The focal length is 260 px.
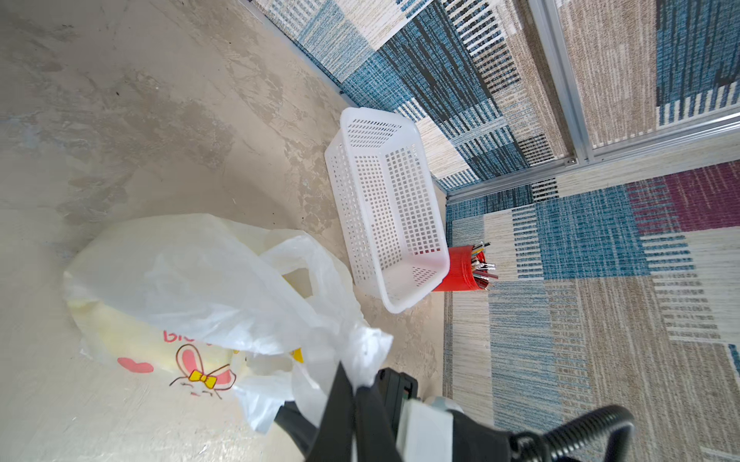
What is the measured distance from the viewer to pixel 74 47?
29.8cm

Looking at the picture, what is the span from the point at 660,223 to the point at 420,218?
1.707ft

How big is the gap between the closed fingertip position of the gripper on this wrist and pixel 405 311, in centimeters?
58.7

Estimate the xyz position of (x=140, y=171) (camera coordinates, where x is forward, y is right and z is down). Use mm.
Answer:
(320, -268, -61)

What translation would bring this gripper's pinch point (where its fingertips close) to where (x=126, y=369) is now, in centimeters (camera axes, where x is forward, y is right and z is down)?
(18.4, -25.1, 9.7)

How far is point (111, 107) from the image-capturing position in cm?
31.1

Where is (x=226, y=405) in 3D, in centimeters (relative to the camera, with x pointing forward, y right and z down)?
(33.9, -17.3, 22.3)

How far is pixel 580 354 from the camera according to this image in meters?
0.598

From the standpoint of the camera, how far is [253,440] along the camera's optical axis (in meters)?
0.354

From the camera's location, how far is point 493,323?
2.476 ft

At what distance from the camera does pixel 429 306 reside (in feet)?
2.406

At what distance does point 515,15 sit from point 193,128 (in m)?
0.566

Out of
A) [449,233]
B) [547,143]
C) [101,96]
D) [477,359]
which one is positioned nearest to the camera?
[101,96]

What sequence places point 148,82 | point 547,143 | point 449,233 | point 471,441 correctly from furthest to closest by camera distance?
point 449,233
point 547,143
point 148,82
point 471,441

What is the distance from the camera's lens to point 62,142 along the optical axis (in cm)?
27.6

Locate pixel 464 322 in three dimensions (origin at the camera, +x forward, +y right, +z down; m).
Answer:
(0.816, 0.335, 0.291)

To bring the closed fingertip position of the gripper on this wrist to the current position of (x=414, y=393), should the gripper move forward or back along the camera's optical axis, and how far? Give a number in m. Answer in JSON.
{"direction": "forward", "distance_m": 0.102}

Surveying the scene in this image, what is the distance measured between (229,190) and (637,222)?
0.871 m

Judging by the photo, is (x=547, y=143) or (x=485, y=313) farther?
(x=485, y=313)

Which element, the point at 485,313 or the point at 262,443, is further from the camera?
the point at 485,313

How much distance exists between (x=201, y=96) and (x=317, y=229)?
0.872 ft

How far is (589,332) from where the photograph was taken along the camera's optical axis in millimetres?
598

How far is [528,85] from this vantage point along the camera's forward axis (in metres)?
0.567

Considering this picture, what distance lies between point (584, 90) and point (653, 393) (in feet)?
1.923

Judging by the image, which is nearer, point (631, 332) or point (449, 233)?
point (631, 332)

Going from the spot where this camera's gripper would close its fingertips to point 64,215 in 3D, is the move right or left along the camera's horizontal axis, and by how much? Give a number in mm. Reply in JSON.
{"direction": "left", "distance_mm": 305}

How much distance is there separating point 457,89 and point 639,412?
2.378 ft
